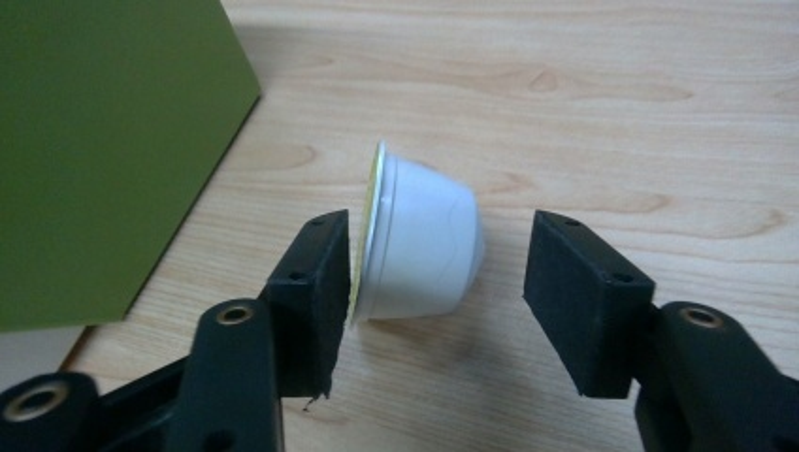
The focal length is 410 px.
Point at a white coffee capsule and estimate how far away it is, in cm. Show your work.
Position in the image: (419, 242)
Edges: (406, 318), (435, 170)
Span in pixels = sqrt((435 - 406)**2 + (318 - 170)**2) = 151 px
Actual span ~ 3.5 cm
Depth = focal length * actual span / span in pixels = 410 * 3.5 / 151 = 9.5 cm
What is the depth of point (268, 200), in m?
0.16
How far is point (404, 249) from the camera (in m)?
0.09
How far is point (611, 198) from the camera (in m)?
0.14
